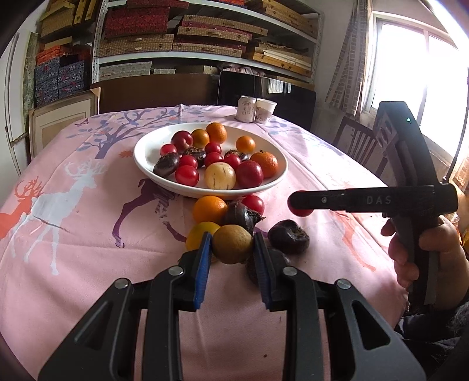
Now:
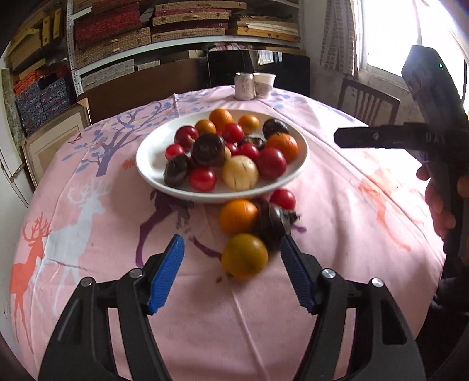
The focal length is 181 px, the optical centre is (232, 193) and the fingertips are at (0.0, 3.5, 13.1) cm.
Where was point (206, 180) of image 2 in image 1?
[190, 177]
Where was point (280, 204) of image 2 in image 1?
[247, 205]
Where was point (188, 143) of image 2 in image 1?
[182, 145]
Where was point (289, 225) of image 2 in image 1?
[252, 223]
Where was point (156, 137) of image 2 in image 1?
[155, 135]
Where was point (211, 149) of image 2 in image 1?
[200, 153]
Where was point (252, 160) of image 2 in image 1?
[233, 167]
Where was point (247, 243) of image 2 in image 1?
[210, 228]
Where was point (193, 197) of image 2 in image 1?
[175, 186]
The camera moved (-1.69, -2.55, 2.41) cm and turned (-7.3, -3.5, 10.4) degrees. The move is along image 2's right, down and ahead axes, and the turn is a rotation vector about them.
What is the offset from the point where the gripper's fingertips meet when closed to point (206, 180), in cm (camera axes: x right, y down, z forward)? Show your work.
In image 1: (190, 177)
Lens distortion: small
Without the rotation = (190, 177) rotated by (7.3, 3.5, -10.4) degrees = (197, 161)
Shift in y = 161 - 180 = -19 px
Pixels from centre = 161 - 193 = -32 px
Depth = (focal length · move down - pixels from centre · move ahead) / shift = (181 · (-2.55) - (-32) · 2.41) / (-19) = (-461.55 - (-77.12)) / (-19) = -384.43 / (-19) = 20.2 cm
Right of the camera = (x - centre x) · depth / focal length = (206 - 232) · 20.2 / 181 = -2.9 cm
Down from the camera = (y - centre y) · depth / focal length = (180 - 193) · 20.2 / 181 = -1.5 cm
Offset = (right, down, depth) - fingertips = (-2.9, -1.5, 20.2) - (0.0, 3.5, 13.1) = (-2.9, -5.0, 7.1) cm
Would the fingertips close on that exact spot? no
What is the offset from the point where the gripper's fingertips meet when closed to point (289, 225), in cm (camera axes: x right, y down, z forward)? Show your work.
In image 1: (252, 223)
Lens distortion: small
Without the rotation = (252, 223) rotated by (7.3, 3.5, -10.4) degrees = (266, 195)
Shift in y = 195 - 225 = -30 px
Pixels from centre = 195 - 193 = 2 px
Depth = (focal length · move down - pixels from centre · move ahead) / shift = (181 · (-2.55) - 2 · 2.41) / (-30) = (-461.55 - 4.82) / (-30) = -466.37 / (-30) = 15.5 cm
Right of the camera ≈ 5.2 cm
Down from the camera ≈ 3.0 cm
Offset = (right, down, depth) - fingertips = (5.2, 3.0, 15.5) - (0.0, 3.5, 13.1) = (5.2, -0.5, 2.4) cm
Would the fingertips close on that exact spot? no
